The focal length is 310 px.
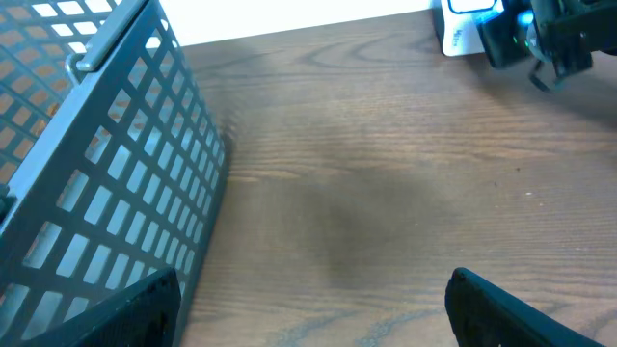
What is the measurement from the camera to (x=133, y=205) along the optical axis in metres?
0.257

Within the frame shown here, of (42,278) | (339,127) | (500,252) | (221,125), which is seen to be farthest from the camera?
(221,125)

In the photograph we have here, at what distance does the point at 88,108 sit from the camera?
0.644ft

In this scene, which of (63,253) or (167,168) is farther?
(167,168)

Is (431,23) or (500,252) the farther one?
(431,23)

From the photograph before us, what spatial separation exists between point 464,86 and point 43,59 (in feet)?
1.912

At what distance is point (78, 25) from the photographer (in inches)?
13.64

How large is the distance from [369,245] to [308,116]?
0.752 ft

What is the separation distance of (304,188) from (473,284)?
364mm

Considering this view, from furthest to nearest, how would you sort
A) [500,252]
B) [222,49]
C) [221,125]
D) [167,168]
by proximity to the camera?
[222,49]
[221,125]
[500,252]
[167,168]

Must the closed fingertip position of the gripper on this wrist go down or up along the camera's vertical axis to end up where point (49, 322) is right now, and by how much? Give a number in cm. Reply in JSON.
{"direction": "down", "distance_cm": 5.7}

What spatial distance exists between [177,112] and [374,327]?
308 millimetres

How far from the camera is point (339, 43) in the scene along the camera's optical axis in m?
0.580

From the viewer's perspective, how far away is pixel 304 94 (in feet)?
1.740

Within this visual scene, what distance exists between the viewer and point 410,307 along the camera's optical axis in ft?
1.134

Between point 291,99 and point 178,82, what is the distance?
0.792 ft

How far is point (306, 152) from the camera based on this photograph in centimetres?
47.1

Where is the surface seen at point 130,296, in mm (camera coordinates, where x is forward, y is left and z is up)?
(75, 43, -30)

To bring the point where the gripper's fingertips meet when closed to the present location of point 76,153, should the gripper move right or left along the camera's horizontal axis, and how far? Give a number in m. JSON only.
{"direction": "left", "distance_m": 0.146}

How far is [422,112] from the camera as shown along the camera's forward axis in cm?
47.3

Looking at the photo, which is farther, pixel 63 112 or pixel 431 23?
pixel 431 23

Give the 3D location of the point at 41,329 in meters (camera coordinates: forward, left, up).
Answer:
(0.184, 0.159, -0.092)

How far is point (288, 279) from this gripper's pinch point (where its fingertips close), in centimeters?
30.3

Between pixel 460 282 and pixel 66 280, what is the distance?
230 mm

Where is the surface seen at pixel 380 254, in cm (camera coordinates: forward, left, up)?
(37.9, -8.4, -9.8)

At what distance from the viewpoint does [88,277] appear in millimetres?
215

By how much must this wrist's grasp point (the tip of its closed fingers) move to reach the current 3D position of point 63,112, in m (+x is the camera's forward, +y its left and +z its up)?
(0.092, 0.149, 0.071)
